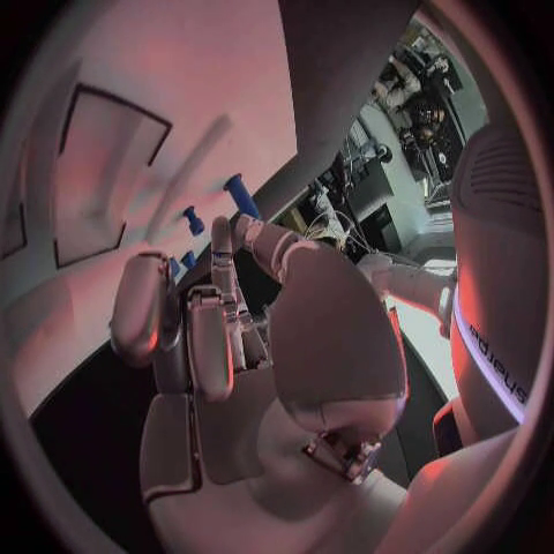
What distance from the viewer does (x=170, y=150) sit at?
0.07 meters

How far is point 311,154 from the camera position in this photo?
267 millimetres

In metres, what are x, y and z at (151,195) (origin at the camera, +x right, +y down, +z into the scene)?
(-0.079, -0.042, 0.078)

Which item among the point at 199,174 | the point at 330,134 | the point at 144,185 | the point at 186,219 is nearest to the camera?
the point at 144,185

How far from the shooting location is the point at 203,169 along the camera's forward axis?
9.7cm

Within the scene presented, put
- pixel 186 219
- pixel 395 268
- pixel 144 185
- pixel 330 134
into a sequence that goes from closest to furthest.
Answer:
pixel 144 185
pixel 186 219
pixel 330 134
pixel 395 268

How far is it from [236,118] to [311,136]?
0.538 feet

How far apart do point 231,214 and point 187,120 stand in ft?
0.60

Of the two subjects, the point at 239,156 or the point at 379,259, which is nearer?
the point at 239,156

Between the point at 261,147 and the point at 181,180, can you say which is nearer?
the point at 181,180

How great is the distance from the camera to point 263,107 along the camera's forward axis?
0.09 meters

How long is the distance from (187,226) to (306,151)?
224mm

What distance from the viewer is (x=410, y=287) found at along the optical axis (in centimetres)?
32.8

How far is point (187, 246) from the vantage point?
19.2cm

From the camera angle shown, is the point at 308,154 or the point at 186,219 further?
the point at 308,154

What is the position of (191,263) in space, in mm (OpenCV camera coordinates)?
(-119, -15, 208)

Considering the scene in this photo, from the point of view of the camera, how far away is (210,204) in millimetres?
151

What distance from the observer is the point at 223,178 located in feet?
0.42

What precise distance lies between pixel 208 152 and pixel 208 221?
0.337ft

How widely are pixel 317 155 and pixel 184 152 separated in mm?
324

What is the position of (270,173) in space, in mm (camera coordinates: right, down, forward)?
(-3, -124, 214)

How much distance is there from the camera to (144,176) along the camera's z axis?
6.2 cm
